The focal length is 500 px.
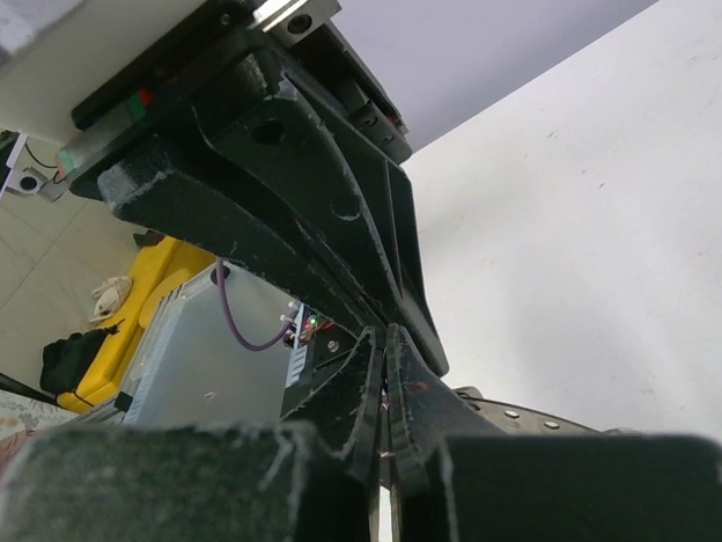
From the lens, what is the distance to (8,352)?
2422 millimetres

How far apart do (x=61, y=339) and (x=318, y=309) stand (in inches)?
112.01

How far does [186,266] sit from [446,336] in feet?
8.576

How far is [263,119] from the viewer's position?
11.0 cm

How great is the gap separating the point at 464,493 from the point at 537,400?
14.85 inches

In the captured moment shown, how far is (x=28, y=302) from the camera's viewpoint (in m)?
2.584

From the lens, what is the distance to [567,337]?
0.393m

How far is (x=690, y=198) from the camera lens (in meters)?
0.402

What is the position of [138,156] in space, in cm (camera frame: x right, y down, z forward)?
(-4.9, -2.5, 11.4)

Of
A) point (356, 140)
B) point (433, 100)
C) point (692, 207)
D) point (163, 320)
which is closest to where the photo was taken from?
point (356, 140)

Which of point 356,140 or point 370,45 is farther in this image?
point 370,45

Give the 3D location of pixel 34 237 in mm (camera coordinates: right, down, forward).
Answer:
(-1738, -175, 2753)

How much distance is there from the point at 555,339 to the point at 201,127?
1.178ft

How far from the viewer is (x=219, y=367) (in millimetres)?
735

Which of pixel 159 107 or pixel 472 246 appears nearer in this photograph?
pixel 159 107

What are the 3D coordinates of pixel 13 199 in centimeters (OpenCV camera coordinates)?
(-183.1, -37.5, 273.4)

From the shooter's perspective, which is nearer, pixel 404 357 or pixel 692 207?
pixel 404 357

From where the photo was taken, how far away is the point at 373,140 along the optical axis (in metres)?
0.167

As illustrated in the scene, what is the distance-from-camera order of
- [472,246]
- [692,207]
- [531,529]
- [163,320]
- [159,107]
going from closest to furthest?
[531,529], [159,107], [692,207], [472,246], [163,320]

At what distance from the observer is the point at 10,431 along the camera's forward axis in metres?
2.191

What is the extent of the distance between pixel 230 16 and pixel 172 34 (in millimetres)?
13

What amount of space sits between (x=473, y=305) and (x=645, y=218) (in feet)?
0.561

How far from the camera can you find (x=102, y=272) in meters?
3.014
